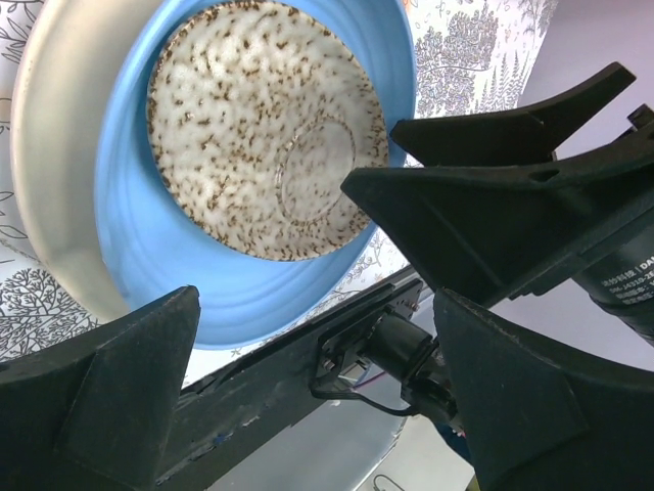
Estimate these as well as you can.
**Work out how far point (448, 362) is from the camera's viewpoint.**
13.4 centimeters

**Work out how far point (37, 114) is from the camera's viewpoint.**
12.4 centimeters

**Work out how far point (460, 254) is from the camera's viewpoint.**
16.6 centimeters

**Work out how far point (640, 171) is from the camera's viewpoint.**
12.5 centimeters

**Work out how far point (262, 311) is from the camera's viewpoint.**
23.7 centimeters

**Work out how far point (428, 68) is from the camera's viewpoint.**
31.2 centimeters

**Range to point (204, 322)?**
20.3 centimeters

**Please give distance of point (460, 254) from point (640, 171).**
6.5 centimeters

